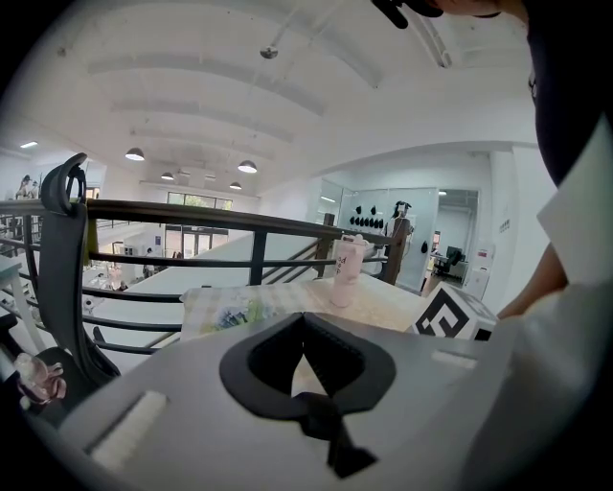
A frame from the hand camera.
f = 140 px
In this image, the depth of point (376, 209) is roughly 3.86m.
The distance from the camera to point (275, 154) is 4.92m.
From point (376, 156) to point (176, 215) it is 2.45m.
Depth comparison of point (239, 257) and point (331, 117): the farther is point (331, 117).
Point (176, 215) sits 0.45m from the camera.
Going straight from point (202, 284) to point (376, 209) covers 4.39m.
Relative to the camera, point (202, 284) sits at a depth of 1.76m.
